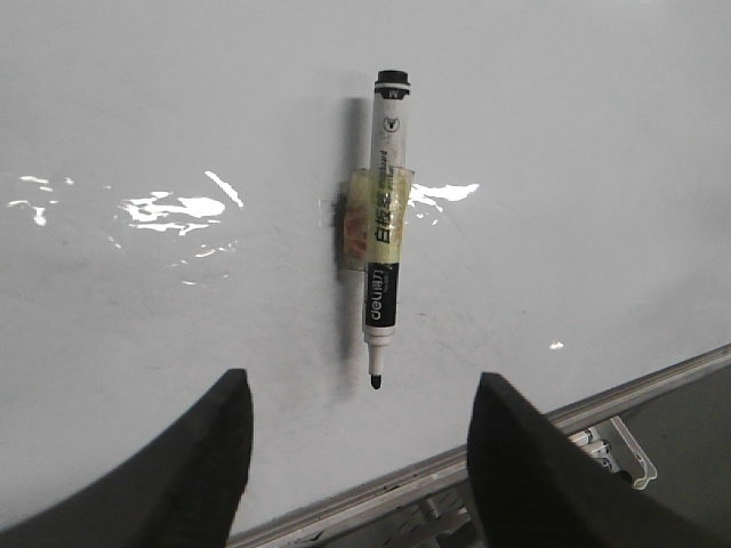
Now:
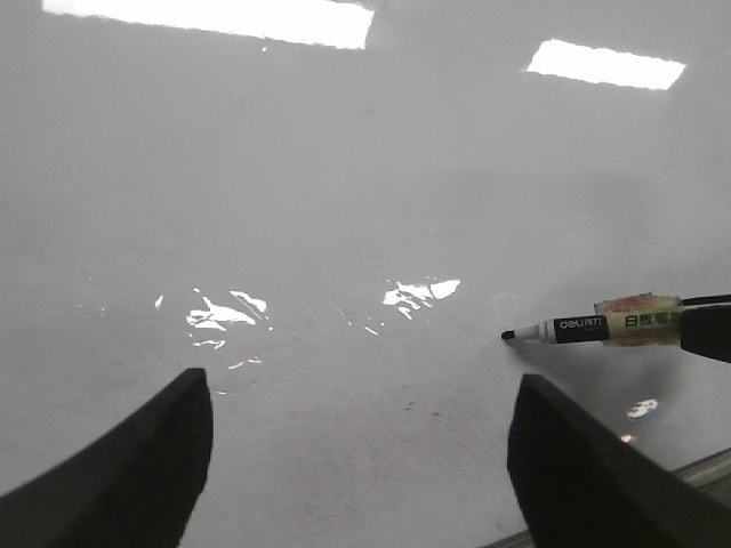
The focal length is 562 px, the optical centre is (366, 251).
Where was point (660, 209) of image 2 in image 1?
[670, 108]
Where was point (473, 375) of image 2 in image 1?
[462, 275]
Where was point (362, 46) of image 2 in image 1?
out of view
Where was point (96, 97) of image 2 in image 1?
out of view
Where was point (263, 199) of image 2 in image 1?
[238, 58]
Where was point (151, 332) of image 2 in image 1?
[104, 210]
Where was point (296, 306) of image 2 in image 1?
[275, 190]
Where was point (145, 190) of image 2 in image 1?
[91, 33]
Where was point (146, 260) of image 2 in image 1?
[95, 123]
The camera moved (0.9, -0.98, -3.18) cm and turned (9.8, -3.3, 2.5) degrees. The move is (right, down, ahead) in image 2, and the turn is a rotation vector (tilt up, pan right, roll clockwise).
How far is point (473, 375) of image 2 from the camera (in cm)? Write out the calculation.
Same point in image 1: (462, 275)
Lens distortion: small
Corrected for the turn = (462, 275) rotated by (-9.8, 3.3, -2.5) degrees = (501, 369)
Parallax in x = 501 − 473 = 28 px
Pixels from centre = 501 − 366 = 135 px
Depth = (focal length × move right − pixels from centre × move ahead) ÷ parallax = (562 × 0.9 − 135 × (-3.18)) ÷ 28 = (505.8 − (-429.3)) ÷ 28 = 935.1 ÷ 28 = 33.4 cm
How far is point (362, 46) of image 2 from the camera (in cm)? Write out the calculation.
Same point in image 1: out of view, so can't triangulate
Estimated depth ≈ 29.3 cm
